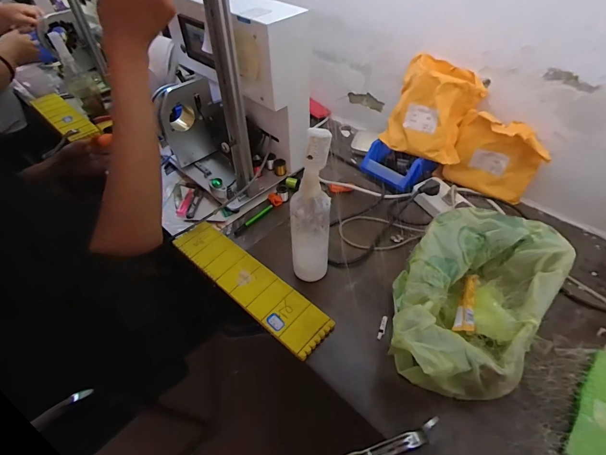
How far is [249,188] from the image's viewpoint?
739 mm

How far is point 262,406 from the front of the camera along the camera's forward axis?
1.250m

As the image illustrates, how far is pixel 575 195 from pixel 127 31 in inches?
33.48

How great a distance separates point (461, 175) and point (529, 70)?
0.235m

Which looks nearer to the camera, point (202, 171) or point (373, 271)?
point (373, 271)

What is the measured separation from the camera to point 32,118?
1.338 meters

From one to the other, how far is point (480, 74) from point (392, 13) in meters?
0.254

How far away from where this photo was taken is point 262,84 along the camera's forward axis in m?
0.652

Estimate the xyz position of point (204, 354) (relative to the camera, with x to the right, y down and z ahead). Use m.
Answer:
(-0.367, 0.469, 1.239)

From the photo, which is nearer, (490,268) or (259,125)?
(490,268)

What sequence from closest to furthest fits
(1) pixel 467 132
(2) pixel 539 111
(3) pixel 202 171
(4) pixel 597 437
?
(4) pixel 597 437 < (2) pixel 539 111 < (1) pixel 467 132 < (3) pixel 202 171

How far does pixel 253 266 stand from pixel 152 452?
3.385 feet

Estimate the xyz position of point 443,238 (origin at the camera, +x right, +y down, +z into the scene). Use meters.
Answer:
(0.220, 0.017, 0.522)

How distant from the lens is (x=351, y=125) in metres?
0.981

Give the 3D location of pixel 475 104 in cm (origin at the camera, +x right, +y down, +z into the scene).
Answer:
(36.2, -25.8, 70.3)

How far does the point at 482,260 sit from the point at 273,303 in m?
0.356

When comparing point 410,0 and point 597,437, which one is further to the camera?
point 410,0

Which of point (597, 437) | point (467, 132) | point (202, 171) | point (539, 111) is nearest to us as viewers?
point (597, 437)

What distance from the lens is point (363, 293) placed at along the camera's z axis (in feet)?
1.991

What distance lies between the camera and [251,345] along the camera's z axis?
4.507ft

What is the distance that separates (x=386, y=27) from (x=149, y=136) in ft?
2.018

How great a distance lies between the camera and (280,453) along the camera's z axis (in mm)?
1191

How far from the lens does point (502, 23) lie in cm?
61.6
